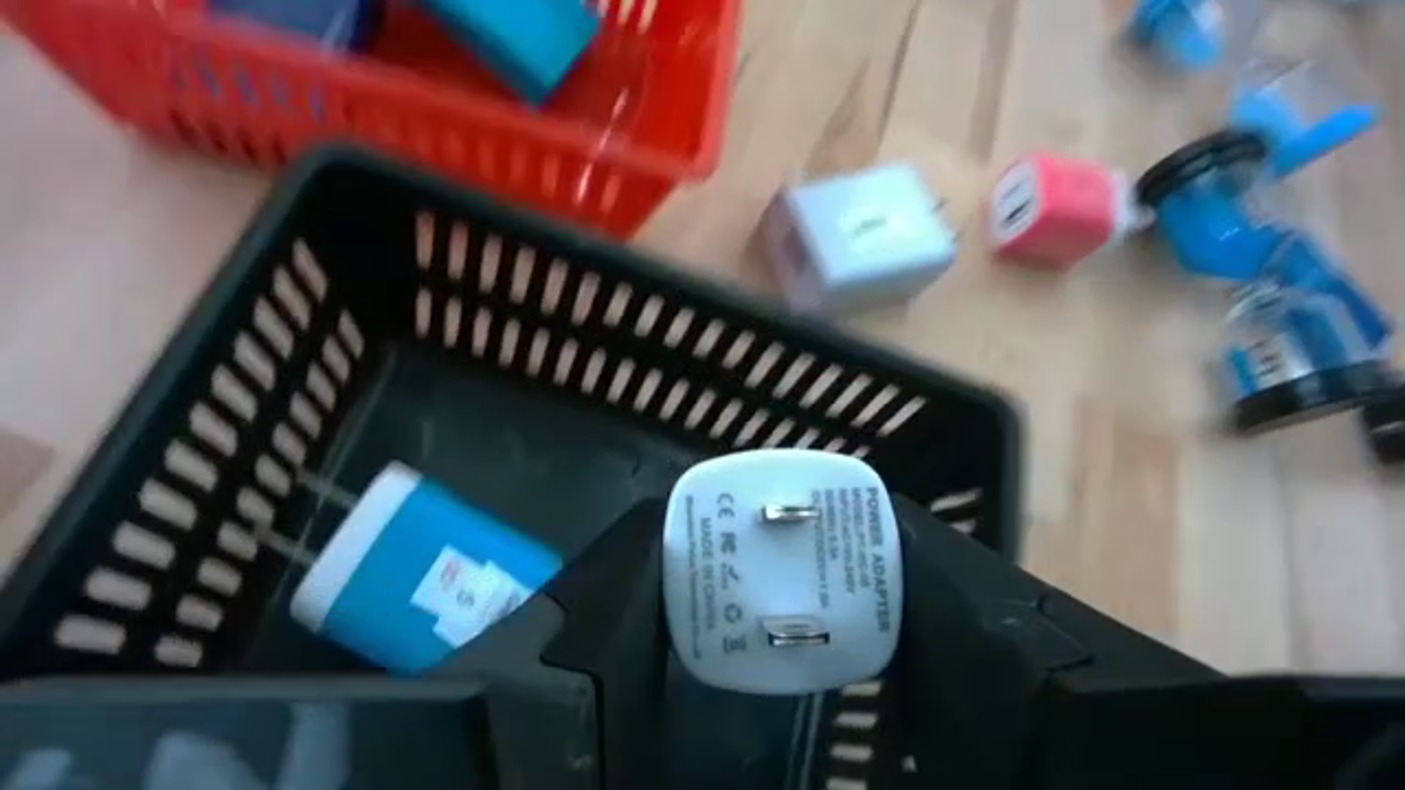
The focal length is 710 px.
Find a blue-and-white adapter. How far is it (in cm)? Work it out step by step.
Location: (413, 569)
Edge pixels: (378, 664), (471, 505)
Apparent span = √((471 - 378)² + (664 - 505)²) = 184 px
True span ≈ 3.2 cm
Distance from the camera = focal length × true span / apparent span = 710 × 3.2 / 184 = 12.3 cm
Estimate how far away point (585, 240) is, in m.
0.141
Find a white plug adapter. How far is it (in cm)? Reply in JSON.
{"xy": [769, 567], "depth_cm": 8.6}
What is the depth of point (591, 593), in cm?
7.3
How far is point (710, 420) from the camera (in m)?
0.178
